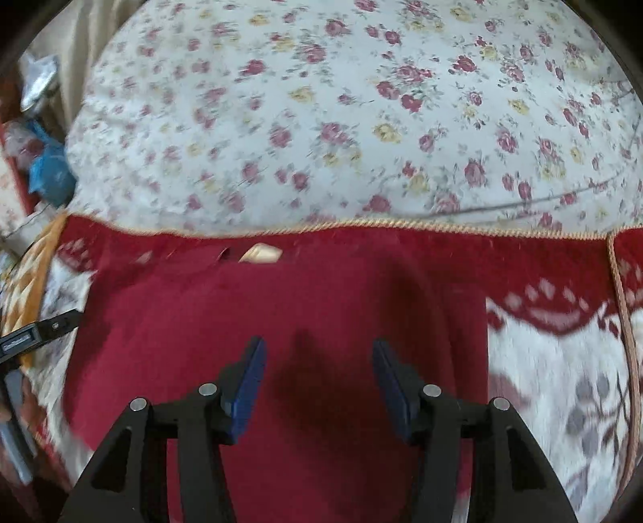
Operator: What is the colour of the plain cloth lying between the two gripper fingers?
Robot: Dark red
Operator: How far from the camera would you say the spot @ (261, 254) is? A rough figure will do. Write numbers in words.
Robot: Ten inches
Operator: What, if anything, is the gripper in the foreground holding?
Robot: It is holding nothing
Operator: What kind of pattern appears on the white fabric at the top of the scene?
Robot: The white fabric is printed with small flowers, mostly pink.
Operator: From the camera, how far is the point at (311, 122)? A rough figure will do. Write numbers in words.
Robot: Nine inches
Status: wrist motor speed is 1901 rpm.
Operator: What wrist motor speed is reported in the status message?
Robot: The reported wrist motor speed is 1901 rpm.
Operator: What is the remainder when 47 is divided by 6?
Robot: Five
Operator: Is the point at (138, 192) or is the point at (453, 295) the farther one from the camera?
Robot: The point at (138, 192)
